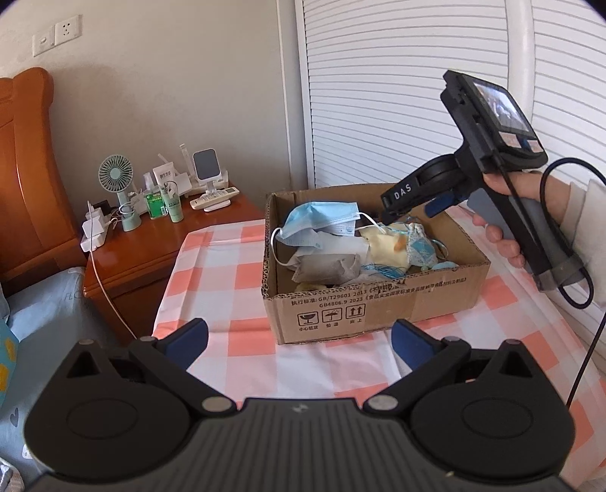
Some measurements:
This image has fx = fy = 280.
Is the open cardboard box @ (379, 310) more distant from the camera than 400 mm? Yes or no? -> No.
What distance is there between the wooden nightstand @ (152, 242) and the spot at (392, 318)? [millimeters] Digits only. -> 566
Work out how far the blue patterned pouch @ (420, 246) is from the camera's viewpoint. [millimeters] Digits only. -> 358
